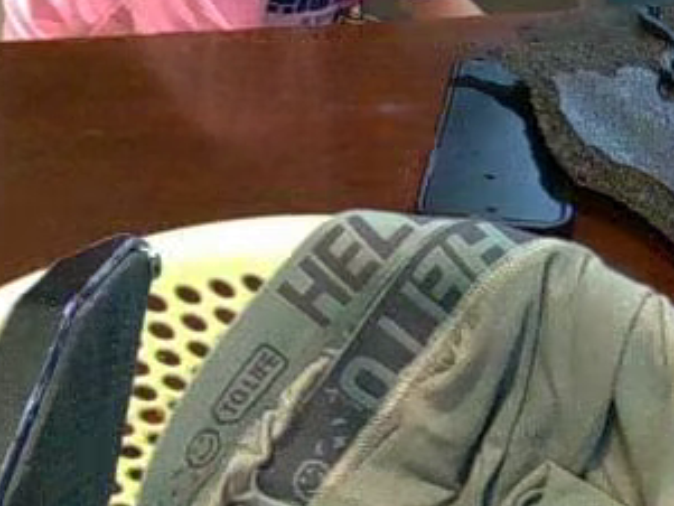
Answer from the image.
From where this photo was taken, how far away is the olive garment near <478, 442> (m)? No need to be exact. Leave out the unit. 0.32
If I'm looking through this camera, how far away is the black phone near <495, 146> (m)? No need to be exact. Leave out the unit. 0.51
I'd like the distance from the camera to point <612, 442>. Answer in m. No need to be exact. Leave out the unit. 0.29
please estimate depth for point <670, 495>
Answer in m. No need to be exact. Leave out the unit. 0.26
